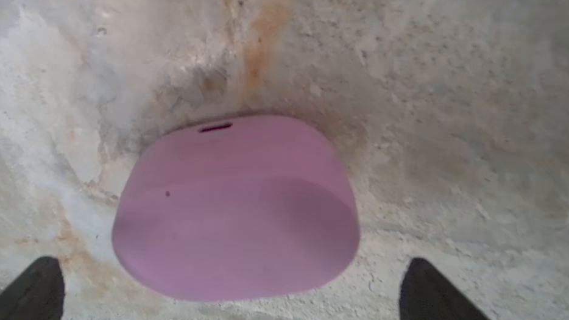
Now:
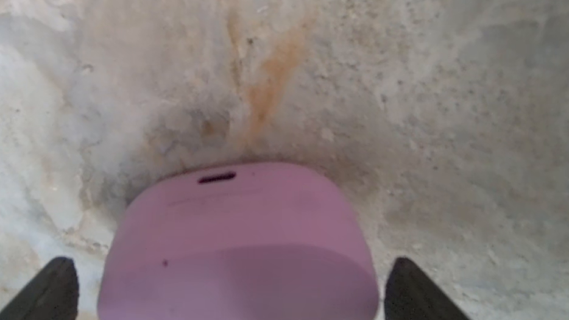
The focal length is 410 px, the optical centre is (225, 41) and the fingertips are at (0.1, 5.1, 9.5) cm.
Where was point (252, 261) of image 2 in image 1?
[243, 192]
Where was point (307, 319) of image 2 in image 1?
[298, 252]
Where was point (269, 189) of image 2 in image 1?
[262, 134]
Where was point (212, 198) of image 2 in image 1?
[211, 142]
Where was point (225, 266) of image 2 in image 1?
[220, 196]
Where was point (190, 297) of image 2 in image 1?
[191, 225]
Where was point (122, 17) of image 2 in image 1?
out of view
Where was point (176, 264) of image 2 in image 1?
[179, 194]
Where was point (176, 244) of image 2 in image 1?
[179, 177]
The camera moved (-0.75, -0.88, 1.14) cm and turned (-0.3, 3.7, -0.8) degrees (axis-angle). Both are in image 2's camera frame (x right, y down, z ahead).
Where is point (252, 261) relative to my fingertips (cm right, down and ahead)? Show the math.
Same point in image 1: (243, 192)
Lens distortion: small
With the camera's turn undone = (243, 192) rotated by (0.3, -3.7, 0.8) degrees = (214, 190)
Shift in y = 190 - 261 = -71 px
Pixels from centre = 190 - 41 = 149 px
Depth = (focal length × move down - pixels from centre × move ahead) / shift = (410 × (-0.88) - 149 × 1.14) / (-71) = (-360.8 - 169.86) / (-71) = -530.66 / (-71) = 7.5 cm
Right of the camera ≈ 0.5 cm
Down from the camera ≈ 3.7 cm
From the fingertips = (right, down, depth) - fingertips = (0.5, 3.7, 7.5) - (0.1, 5.1, 9.5) = (0.4, -1.4, -2.0) cm
Is that point where the fingertips would close? no
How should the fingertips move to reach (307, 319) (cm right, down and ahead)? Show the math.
Same point in image 1: (298, 252)
Lens distortion: small
With the camera's turn undone = (298, 252) rotated by (0.3, -3.7, 0.8) degrees = (268, 248)
Shift in y = 248 - 319 = -71 px
Pixels from centre = 248 - 41 = 207 px
Depth = (focal length × move down - pixels from centre × move ahead) / shift = (410 × (-0.88) - 207 × 1.14) / (-71) = (-360.8 - 235.98) / (-71) = -596.78 / (-71) = 8.4 cm
Right of the camera ≈ 1.7 cm
Down from the camera ≈ 5.3 cm
From the fingertips = (right, down, depth) - fingertips = (1.7, 5.3, 8.4) - (0.1, 5.1, 9.5) = (1.6, 0.2, -1.1) cm
Is that point where the fingertips would close? yes
